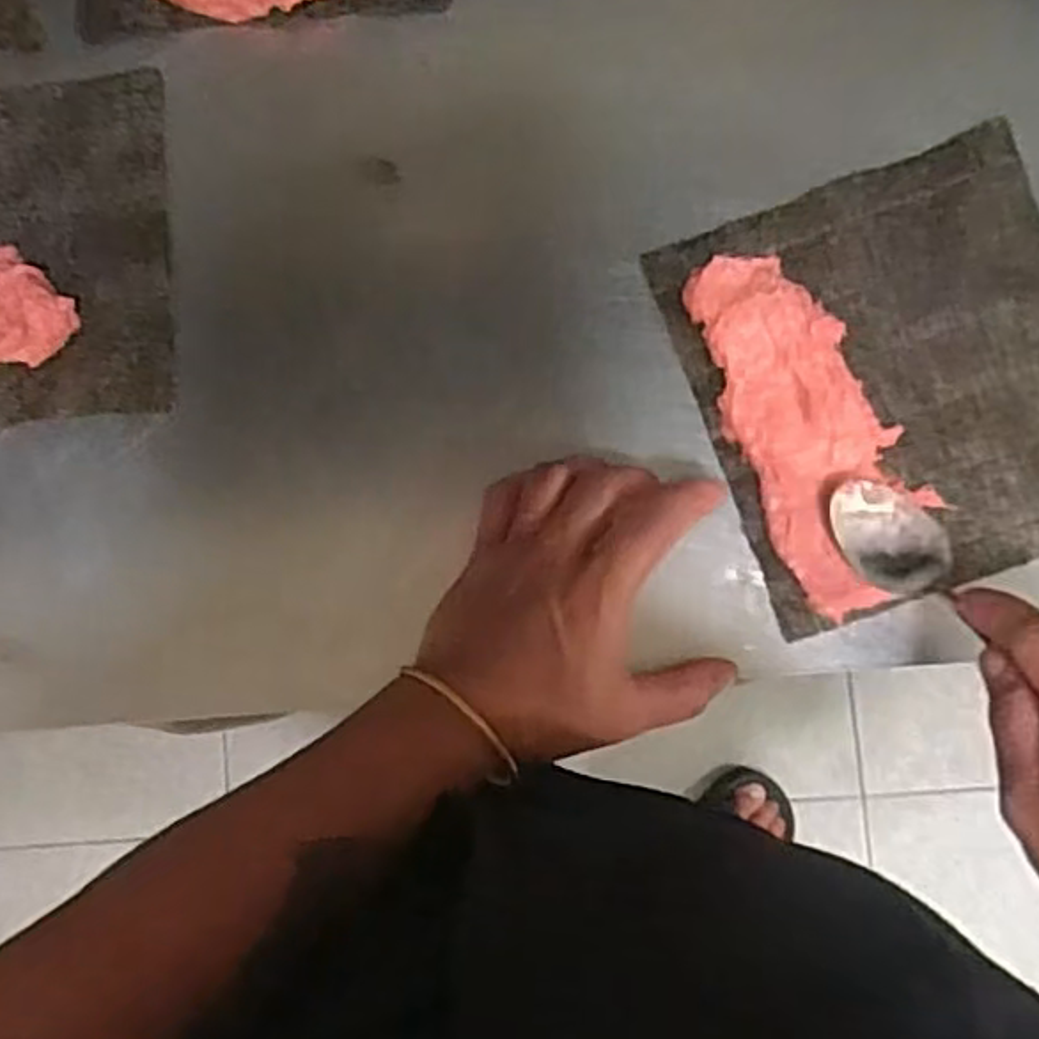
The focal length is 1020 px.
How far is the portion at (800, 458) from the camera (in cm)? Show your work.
Endpoints: (718, 255), (910, 597)
True size ≈ 18.5 cm
Size in the image = √((910 - 718)² + (597 - 255)²) = 392 px
Distance = focal length · true size / size in the image = 1020 · 18.5 / 392 = 48.1 cm
